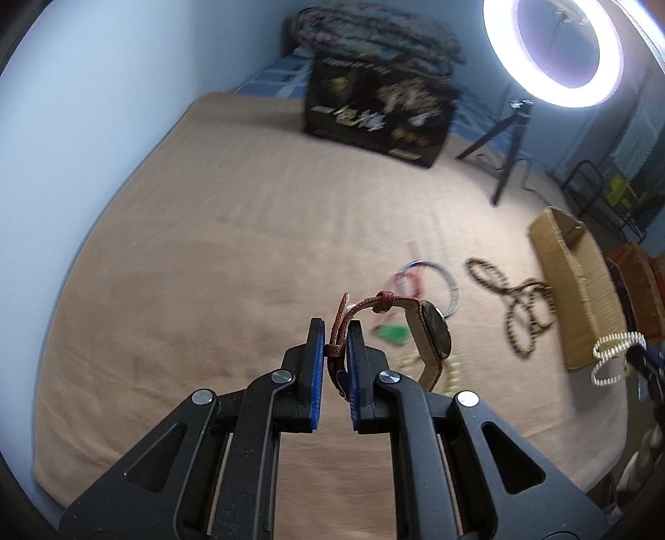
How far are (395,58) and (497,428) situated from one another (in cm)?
118.2

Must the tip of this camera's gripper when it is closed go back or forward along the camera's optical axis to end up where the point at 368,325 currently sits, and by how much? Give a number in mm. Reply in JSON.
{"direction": "forward", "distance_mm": 93}

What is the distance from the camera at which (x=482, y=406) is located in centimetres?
6.0

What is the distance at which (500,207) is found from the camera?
0.38m

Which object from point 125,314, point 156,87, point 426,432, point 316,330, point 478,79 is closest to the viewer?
point 426,432

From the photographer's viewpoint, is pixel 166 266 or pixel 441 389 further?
pixel 166 266

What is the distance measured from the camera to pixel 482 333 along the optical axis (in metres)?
0.23

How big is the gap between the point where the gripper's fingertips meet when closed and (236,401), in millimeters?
69

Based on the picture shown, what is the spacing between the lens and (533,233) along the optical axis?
328 mm

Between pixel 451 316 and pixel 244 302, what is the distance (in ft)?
0.67

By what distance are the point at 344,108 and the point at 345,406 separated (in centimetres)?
39.1

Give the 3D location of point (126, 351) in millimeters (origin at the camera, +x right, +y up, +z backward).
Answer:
(-188, -81, -166)

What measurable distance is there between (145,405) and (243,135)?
1.281ft

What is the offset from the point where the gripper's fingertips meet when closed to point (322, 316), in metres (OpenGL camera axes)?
(-0.009, -0.013, -0.091)

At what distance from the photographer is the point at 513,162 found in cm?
33.8

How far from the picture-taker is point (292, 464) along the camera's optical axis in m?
0.15

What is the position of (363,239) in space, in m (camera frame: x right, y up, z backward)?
(0.033, 0.026, -0.278)

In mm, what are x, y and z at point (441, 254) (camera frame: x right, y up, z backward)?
(128, 9, -285)

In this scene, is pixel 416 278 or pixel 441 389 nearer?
pixel 441 389

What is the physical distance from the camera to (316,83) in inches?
12.69

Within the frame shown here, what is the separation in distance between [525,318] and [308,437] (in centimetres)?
28.3

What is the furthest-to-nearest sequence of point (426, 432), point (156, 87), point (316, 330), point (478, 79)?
point (478, 79), point (156, 87), point (316, 330), point (426, 432)

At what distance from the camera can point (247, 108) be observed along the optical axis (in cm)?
41.6

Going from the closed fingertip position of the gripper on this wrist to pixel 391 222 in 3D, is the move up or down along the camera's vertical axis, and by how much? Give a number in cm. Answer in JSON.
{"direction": "up", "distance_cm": 8.2}

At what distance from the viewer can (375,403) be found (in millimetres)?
71

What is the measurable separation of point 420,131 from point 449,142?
0.19 meters
